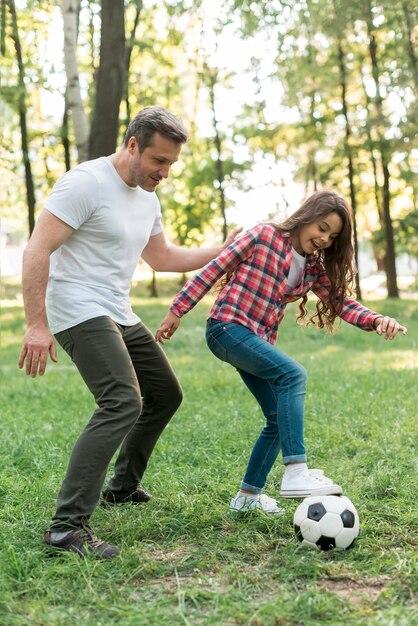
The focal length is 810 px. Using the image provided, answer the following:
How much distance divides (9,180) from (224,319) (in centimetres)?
3229

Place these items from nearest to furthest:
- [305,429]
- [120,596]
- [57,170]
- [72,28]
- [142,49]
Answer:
[120,596] < [305,429] < [72,28] < [142,49] < [57,170]

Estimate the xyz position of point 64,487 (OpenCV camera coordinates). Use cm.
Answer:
(-74, 89, 413)

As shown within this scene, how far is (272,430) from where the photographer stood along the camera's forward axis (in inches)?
189

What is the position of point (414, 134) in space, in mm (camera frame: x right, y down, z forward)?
(5621, -4883, 22125)

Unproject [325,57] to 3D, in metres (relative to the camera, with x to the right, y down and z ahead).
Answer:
(3.93, -8.61, 27.27)

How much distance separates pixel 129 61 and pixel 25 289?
20.2 meters

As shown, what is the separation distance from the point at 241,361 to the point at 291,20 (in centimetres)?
2307

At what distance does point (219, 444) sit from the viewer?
21.5 ft

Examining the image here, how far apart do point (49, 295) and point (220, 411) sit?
3903 mm

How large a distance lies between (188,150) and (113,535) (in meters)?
30.2

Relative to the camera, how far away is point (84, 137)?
47.4 ft

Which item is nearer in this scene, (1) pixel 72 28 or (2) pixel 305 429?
(2) pixel 305 429

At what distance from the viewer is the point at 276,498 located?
17.0 feet

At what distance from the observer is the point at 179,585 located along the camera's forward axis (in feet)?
11.7

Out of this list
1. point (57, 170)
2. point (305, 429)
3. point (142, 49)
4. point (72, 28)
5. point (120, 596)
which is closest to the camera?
point (120, 596)

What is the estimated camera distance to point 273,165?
1235 inches

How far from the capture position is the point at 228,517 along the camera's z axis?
15.3 ft

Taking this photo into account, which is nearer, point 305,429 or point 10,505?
point 10,505

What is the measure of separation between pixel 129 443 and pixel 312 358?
877 cm

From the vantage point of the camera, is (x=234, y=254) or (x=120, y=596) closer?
(x=120, y=596)

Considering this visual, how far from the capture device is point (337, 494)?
4348 millimetres

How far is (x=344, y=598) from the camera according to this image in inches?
133
